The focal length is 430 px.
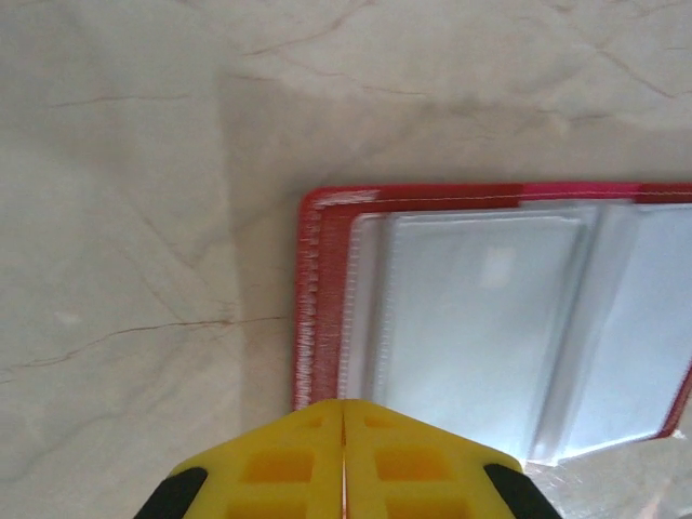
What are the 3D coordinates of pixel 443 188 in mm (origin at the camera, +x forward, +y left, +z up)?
(105, -26, 18)

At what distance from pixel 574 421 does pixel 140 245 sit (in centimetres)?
14.8

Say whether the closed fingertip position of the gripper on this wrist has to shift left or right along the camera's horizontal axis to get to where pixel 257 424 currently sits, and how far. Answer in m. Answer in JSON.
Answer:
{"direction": "left", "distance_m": 0.024}

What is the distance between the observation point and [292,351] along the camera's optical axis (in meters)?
0.11

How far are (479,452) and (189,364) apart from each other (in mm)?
70

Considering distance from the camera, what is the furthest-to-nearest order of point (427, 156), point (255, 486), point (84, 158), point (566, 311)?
point (566, 311) > point (427, 156) > point (84, 158) > point (255, 486)

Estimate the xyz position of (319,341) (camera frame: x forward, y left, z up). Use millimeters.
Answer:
(108, 5, -20)

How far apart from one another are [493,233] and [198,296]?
0.07 meters

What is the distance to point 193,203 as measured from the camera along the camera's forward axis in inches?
3.56

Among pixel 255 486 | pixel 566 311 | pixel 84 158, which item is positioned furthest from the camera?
pixel 566 311

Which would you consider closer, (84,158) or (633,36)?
(84,158)

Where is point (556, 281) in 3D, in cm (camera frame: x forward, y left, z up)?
(12.1, -6.2, -0.6)

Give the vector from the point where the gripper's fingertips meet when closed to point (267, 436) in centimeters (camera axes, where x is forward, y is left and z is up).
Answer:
(-2.0, 1.3, 0.5)

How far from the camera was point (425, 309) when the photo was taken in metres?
0.11

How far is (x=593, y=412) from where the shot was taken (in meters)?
0.15

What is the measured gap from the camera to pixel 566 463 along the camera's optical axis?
17.0 cm

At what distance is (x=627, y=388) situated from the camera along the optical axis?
0.15 meters

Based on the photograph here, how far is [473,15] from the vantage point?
0.304 ft

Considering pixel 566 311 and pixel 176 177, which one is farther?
pixel 566 311

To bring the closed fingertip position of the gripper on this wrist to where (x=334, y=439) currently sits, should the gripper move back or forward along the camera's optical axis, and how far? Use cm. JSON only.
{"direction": "back", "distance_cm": 2.1}

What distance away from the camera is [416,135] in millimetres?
99

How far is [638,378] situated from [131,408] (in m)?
0.16

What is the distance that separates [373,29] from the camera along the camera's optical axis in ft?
0.29

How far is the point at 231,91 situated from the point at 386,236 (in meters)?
0.05

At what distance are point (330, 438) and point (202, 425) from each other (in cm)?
5.5

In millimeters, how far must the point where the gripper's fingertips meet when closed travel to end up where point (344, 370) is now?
21

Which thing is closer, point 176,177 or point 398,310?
point 176,177
